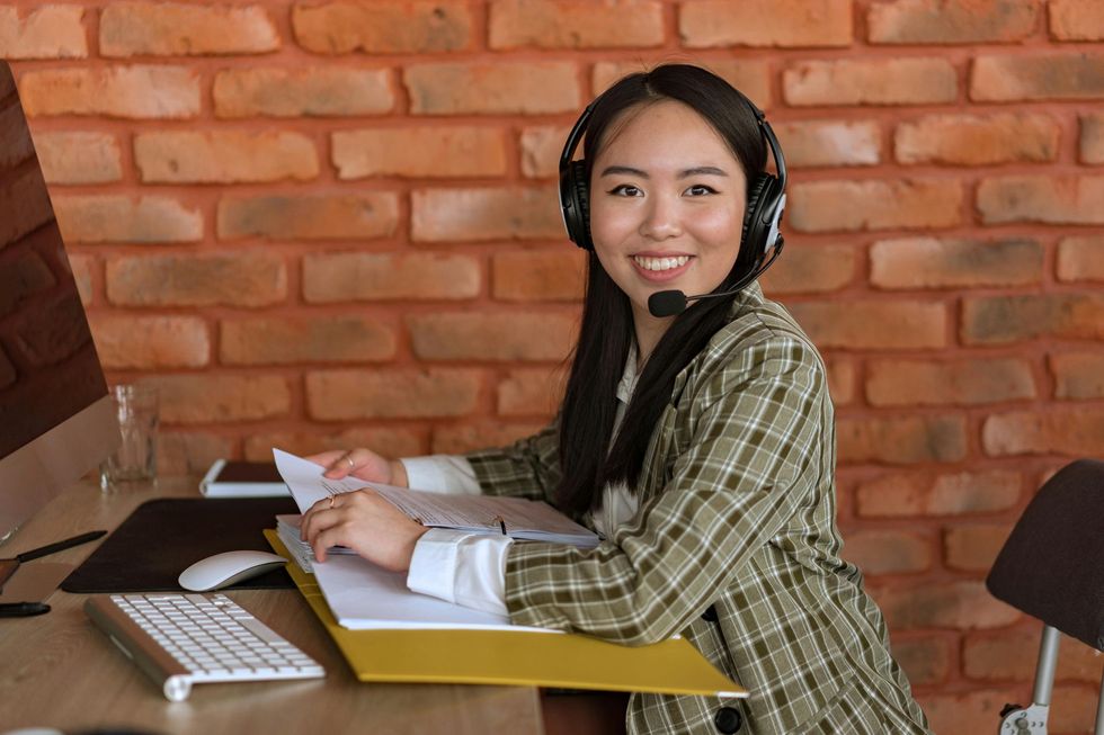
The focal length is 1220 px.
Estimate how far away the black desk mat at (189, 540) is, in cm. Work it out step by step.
Endpoints: (59, 586), (292, 582)
Real size: about 25.5 cm
Apparent size = sqrt((292 - 59)^2 + (586 - 582)^2) = 233 px
Depth = focal length * real size / apparent size = 1220 * 25.5 / 233 = 133.5 cm
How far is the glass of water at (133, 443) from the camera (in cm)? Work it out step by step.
Endpoints: (131, 383), (127, 484)
Real size: about 13.5 cm
Apparent size = sqrt((131 - 127)^2 + (484 - 383)^2) = 101 px
Depth = focal length * real size / apparent size = 1220 * 13.5 / 101 = 163.1 cm
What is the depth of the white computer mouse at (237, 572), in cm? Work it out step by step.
Endpoints: (180, 587), (283, 557)
Real size: about 10.2 cm
Apparent size = sqrt((283 - 180)^2 + (587 - 557)^2) = 107 px
Depth = focal length * real size / apparent size = 1220 * 10.2 / 107 = 116.3 cm
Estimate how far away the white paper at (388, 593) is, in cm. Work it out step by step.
Endpoints: (274, 449), (547, 631)
Real size: about 27.8 cm
Apparent size = sqrt((547 - 274)^2 + (631 - 449)^2) = 328 px
Depth = focal length * real size / apparent size = 1220 * 27.8 / 328 = 103.4 cm
